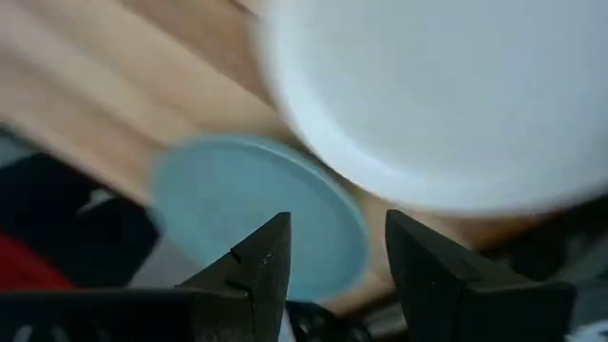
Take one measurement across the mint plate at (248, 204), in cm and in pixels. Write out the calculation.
True span ≈ 17.5 cm
Opposite edges: (156, 173), (365, 250)
Apparent span = sqrt((365 - 156)^2 + (250 - 173)^2) = 223 px
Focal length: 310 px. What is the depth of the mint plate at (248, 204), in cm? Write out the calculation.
Distance from the camera = focal length * true span / apparent span = 310 * 17.5 / 223 = 24.3 cm
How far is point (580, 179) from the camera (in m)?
0.150
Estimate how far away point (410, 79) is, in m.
0.151
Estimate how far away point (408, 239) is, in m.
0.084
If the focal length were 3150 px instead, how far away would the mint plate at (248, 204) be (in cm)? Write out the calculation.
Distance from the camera = focal length * true span / apparent span = 3150 * 17.5 / 223 = 247.2 cm
